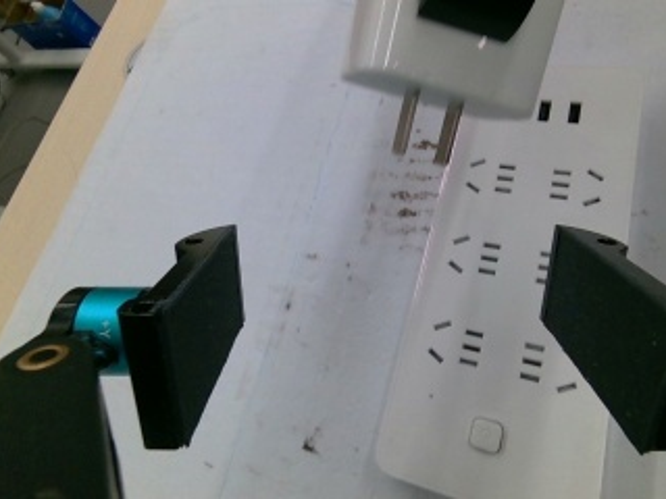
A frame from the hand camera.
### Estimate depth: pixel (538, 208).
207mm

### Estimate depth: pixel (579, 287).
98mm

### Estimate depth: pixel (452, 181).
225mm

